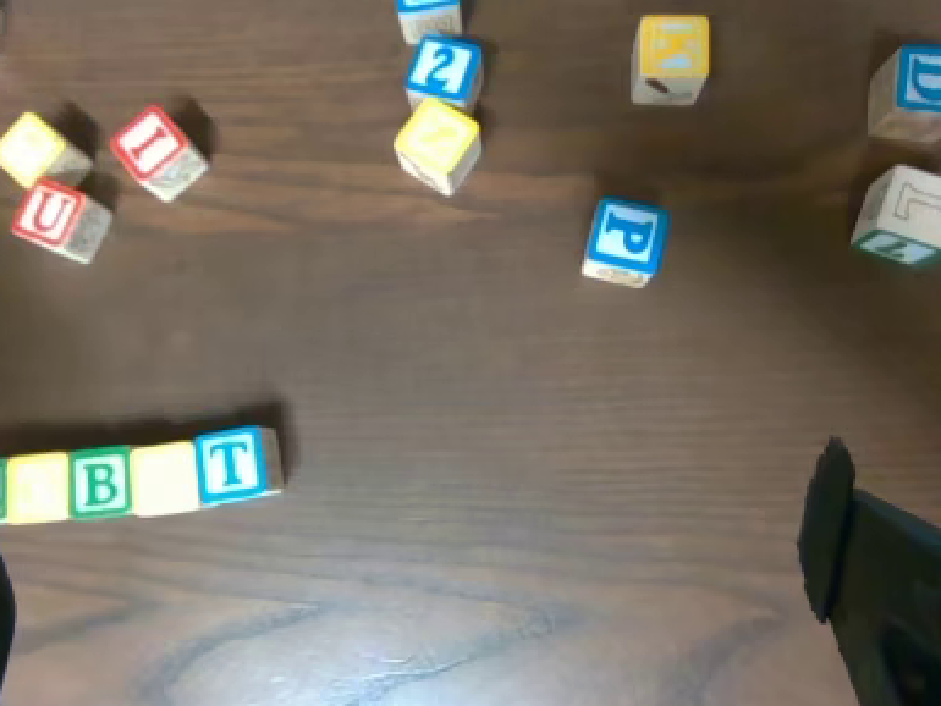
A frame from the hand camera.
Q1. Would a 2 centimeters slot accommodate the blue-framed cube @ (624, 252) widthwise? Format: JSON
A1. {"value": false}

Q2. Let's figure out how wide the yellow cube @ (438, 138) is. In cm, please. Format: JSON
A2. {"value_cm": 3.8}

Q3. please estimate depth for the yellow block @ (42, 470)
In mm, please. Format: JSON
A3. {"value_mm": 360}

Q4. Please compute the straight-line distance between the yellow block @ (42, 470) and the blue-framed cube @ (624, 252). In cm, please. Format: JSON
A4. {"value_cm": 27.7}

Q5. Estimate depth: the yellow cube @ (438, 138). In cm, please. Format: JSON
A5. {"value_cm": 36.5}

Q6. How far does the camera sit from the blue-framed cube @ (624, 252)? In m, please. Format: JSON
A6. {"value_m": 0.341}

